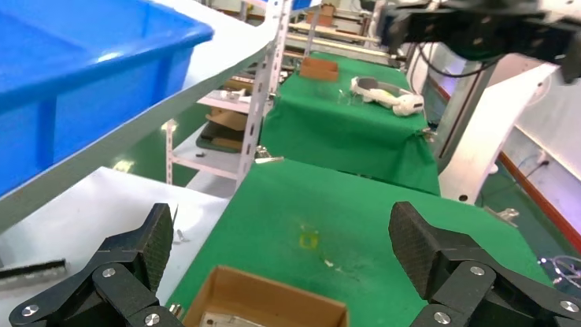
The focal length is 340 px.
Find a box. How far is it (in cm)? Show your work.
Location: (319, 68)
Edge pixels: (301, 66), (338, 72)
Apparent span = sqrt((338 - 301)^2 + (72 - 66)^2) = 37 px
True span: about 17.4 cm
Distance from the camera = focal length * true span / apparent span = 340 * 17.4 / 37 = 159.9 cm
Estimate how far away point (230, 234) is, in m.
0.597
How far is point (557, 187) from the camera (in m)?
2.580
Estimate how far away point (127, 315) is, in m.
0.086
